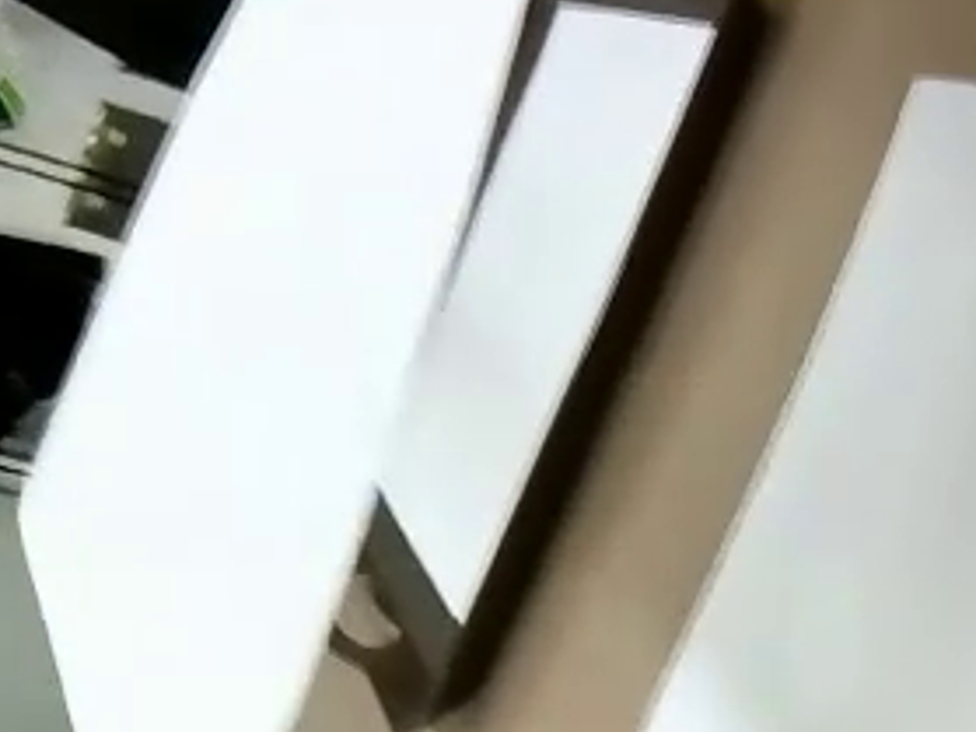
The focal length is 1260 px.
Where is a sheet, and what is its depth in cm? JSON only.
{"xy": [617, 75], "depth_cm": 58.8}
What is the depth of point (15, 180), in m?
4.268
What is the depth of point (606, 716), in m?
0.472
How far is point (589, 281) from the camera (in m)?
0.566
